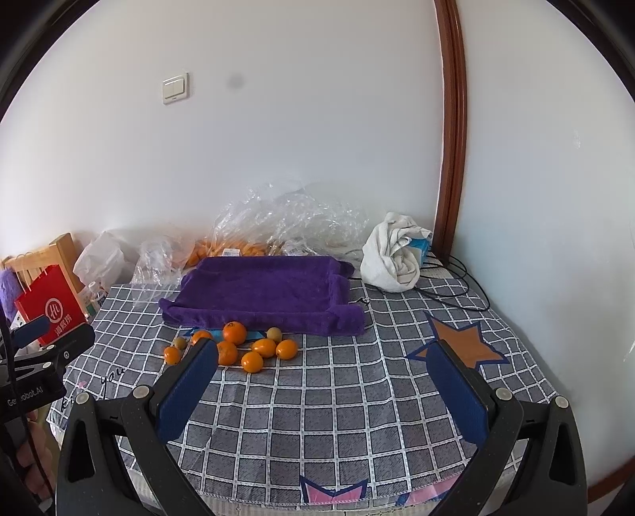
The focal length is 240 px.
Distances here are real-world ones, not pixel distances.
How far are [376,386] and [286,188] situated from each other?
550 mm

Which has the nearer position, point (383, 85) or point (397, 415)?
point (397, 415)

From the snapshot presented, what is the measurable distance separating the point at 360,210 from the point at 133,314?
2.069 feet

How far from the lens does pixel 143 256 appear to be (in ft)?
1.780

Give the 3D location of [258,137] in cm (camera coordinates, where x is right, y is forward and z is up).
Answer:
(-17.4, 57.7, 35.9)

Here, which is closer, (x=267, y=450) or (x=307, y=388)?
(x=267, y=450)

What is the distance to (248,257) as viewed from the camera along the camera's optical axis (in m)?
0.586

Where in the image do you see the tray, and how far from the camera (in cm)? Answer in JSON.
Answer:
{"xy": [262, 290], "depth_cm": 52.8}

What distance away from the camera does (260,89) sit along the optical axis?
50.6 cm

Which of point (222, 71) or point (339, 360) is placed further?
point (222, 71)

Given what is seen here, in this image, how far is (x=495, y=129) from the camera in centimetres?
41.3

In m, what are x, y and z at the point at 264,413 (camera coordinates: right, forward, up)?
(-0.079, 0.288, -0.195)

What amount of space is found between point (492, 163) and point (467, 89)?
0.250m

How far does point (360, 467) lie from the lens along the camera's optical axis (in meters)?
0.222

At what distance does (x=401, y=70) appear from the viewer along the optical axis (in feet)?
1.607

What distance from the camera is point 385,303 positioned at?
48.9 centimetres

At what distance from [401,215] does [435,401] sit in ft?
1.830

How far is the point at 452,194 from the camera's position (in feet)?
2.111
